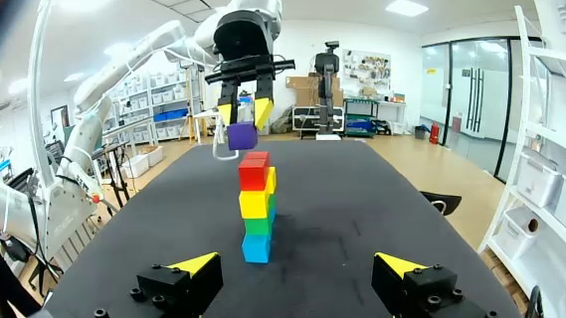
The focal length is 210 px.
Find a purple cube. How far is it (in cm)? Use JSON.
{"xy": [241, 134], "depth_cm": 23.2}
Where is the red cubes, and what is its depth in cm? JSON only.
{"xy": [254, 171], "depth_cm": 23.6}
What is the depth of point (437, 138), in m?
3.88
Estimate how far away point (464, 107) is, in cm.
307.3
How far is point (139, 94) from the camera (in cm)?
347.5
